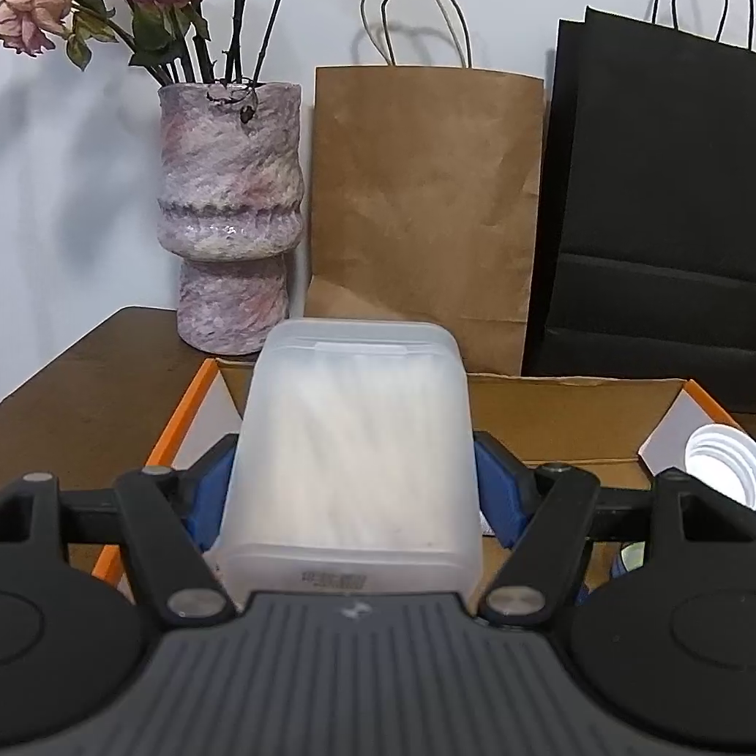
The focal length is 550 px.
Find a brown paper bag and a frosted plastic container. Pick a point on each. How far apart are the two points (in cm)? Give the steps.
Brown paper bag: at (425, 159), depth: about 45.7 cm
Frosted plastic container: at (352, 489), depth: about 11.5 cm
Gap across the image: about 17.9 cm
Depth gap = 45.7 - 11.5 = 34.2 cm
Distance = sqrt(gap across the image^2 + depth gap^2) = sqrt(17.9^2 + 34.2^2) = 38.6 cm
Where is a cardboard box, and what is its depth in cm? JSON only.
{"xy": [608, 427], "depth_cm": 35.1}
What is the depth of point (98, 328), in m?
0.53
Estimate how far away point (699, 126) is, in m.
0.37
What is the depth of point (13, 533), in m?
0.08
